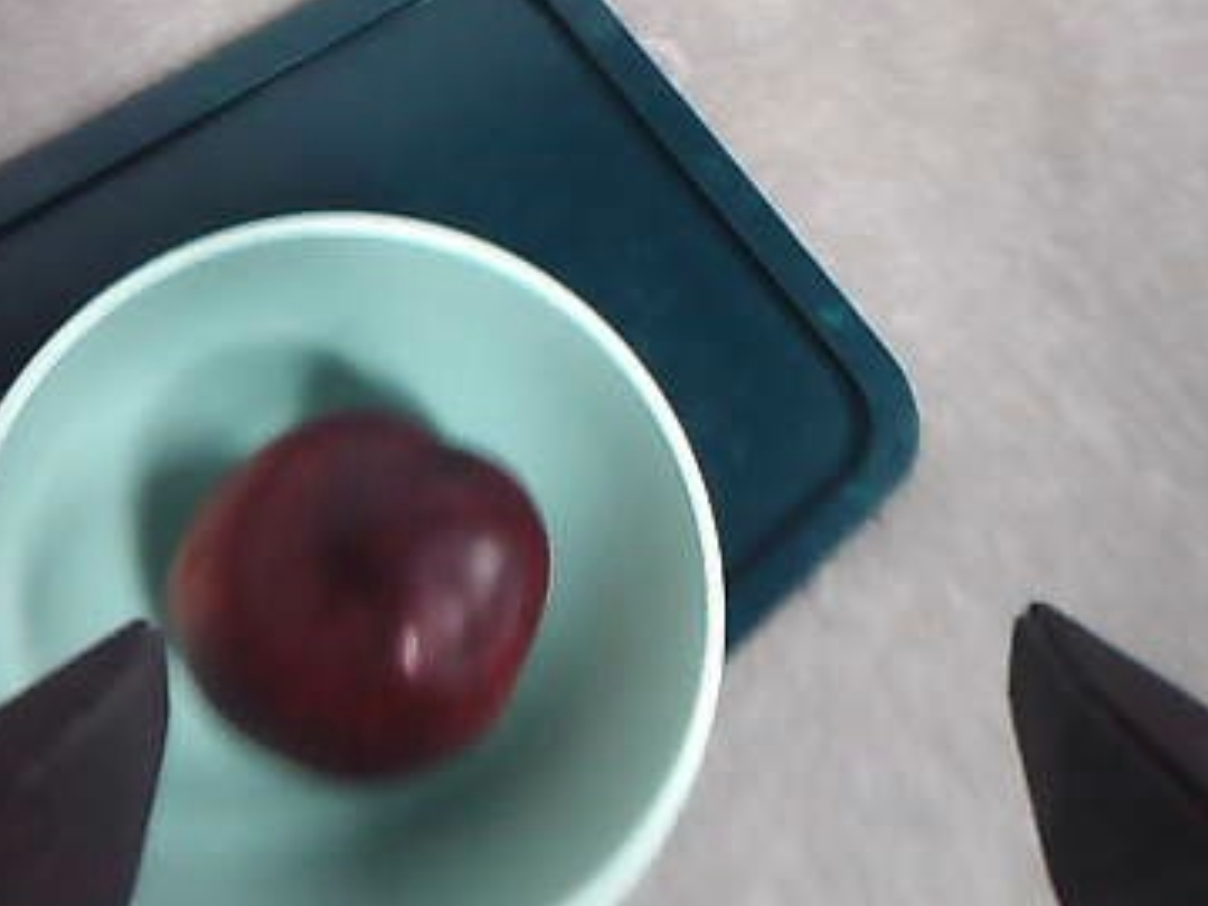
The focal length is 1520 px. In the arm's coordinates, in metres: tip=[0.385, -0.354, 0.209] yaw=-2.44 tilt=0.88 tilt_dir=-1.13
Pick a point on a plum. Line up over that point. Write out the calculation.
Plum: pixel (360, 595)
Spot straight below the gripper: (329, 881)
Gap right in the image: about -0.004 m
Gap up in the image: about 0.037 m
Image right, in the arm's axes = (cos(yaw), sin(yaw)) = (cos(-2.44), sin(-2.44)) = (-0.764, -0.645)
Image up, in the arm's axes = (-sin(yaw), cos(yaw)) = (0.645, -0.764)
Move = gap right * image right + gap up * image up = -0.004 * (-0.764, -0.645) + 0.037 * (0.645, -0.764) = (0.027, -0.026) m
New position = tip + move = (0.385, -0.354) + (0.027, -0.026) = (0.412, -0.380) m
Distance to move = sqrt(0.027^2 + (-0.026)^2) = 0.037 m
Lined up already (within 0.02 m)? 0.037 >= 0.02, so no
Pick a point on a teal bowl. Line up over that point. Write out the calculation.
Teal bowl: pixel (619, 743)
Spot straight below the gripper: (329, 881)
Gap right in the image: about 0.044 m
Gap up in the image: about 0.019 m
Image right, in the arm's axes = (cos(yaw), sin(yaw)) = (cos(-2.44), sin(-2.44)) = (-0.764, -0.645)
Image up, in the arm's axes = (-sin(yaw), cos(yaw)) = (0.645, -0.764)
Move = gap right * image right + gap up * image up = 0.044 * (-0.764, -0.645) + 0.019 * (0.645, -0.764) = (-0.021, -0.043) m
New position = tip + move = (0.385, -0.354) + (-0.021, -0.043) = (0.364, -0.397) m
Distance to move = sqrt((-0.021)^2 + (-0.043)^2) = 0.048 m
Lined up already (within 0.02 m)? 0.048 >= 0.02, so no
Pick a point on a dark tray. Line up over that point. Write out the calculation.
Dark tray: pixel (652, 206)
Spot straight below the gripper: (329, 881)
Gap right in the image: about 0.064 m
Gap up in the image: about 0.146 m
Image right, in the arm's axes = (cos(yaw), sin(yaw)) = (cos(-2.44), sin(-2.44)) = (-0.764, -0.645)
Image up, in the arm's axes = (-sin(yaw), cos(yaw)) = (0.645, -0.764)
Move = gap right * image right + gap up * image up = 0.064 * (-0.764, -0.645) + 0.146 * (0.645, -0.764) = (0.045, -0.153) m
New position = tip + move = (0.385, -0.354) + (0.045, -0.153) = (0.430, -0.507) m
Distance to move = sqrt(0.045^2 + (-0.153)^2) = 0.159 m
Lined up already (within 0.02 m)? 0.159 >= 0.02, so no
